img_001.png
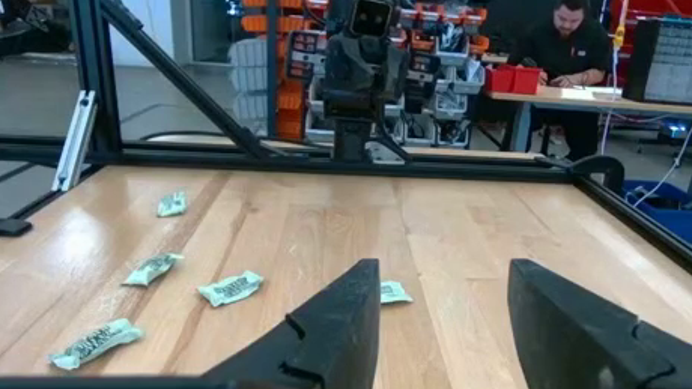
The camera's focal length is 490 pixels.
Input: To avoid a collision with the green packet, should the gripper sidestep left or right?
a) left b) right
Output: b) right
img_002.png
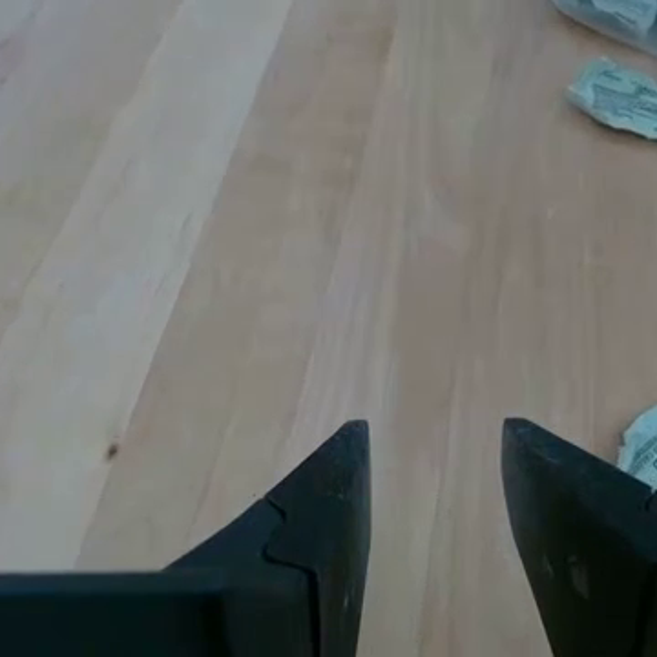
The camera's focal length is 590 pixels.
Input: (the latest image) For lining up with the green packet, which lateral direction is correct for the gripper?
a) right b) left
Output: a) right
